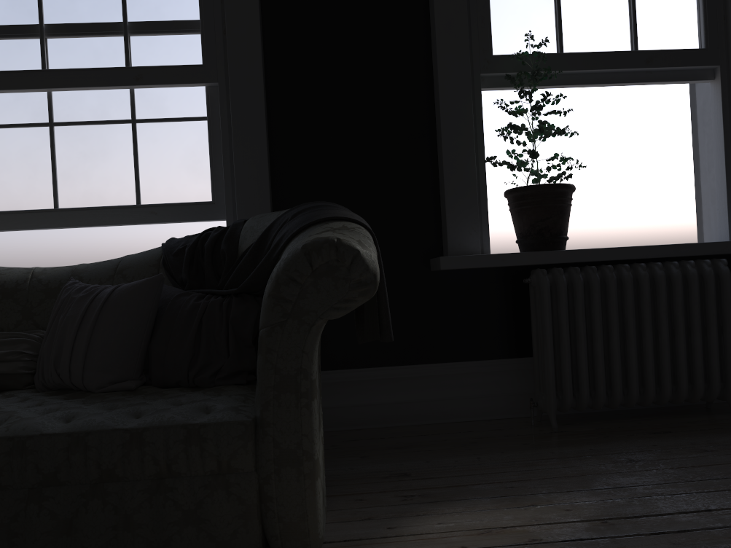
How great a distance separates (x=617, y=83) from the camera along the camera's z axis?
12.0 ft

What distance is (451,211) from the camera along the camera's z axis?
3.48m

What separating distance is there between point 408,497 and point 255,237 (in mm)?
1177

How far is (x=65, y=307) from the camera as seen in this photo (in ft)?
8.37

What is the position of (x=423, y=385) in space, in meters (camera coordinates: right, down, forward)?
(0.32, 0.62, 3.57)

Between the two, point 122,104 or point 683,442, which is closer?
point 683,442

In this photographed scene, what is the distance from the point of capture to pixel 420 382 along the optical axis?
3572mm

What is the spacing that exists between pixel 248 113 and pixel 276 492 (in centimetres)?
217

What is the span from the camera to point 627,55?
3597mm

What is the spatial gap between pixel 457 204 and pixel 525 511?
5.81ft

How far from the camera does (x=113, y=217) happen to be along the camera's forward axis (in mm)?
3435

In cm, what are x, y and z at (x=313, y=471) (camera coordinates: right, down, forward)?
(-15, 58, 189)

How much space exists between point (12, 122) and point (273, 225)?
184 centimetres

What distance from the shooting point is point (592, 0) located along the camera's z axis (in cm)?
362

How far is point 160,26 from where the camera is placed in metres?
3.44

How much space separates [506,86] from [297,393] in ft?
7.93

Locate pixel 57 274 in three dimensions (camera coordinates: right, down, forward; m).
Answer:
(-1.38, 0.00, 2.90)

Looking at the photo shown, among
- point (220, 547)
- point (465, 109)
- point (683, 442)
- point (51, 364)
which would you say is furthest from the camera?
point (465, 109)

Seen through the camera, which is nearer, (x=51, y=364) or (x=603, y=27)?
(x=51, y=364)

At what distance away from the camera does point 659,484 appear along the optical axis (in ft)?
7.78

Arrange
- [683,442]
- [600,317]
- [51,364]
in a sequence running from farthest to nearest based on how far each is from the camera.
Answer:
[600,317]
[683,442]
[51,364]

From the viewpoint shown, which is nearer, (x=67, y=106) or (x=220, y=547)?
(x=220, y=547)

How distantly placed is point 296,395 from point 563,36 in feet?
8.95
